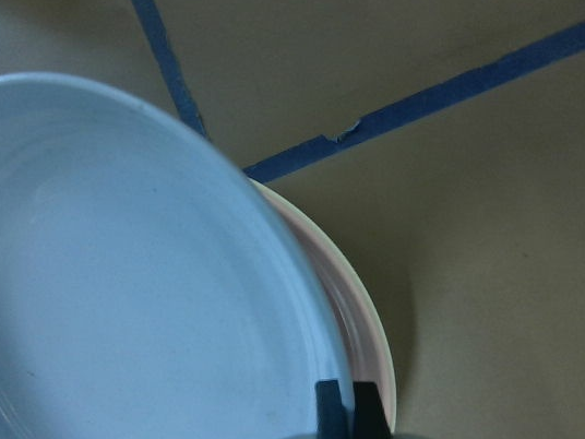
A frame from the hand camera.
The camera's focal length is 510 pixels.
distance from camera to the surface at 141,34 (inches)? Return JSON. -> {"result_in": 9.0}
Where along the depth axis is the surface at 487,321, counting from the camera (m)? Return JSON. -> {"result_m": 0.205}
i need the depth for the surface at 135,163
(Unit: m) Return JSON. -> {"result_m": 0.170}
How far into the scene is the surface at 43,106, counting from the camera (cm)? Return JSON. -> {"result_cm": 16.0}
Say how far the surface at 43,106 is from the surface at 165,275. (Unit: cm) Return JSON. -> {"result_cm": 6.7}
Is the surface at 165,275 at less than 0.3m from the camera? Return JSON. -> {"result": true}
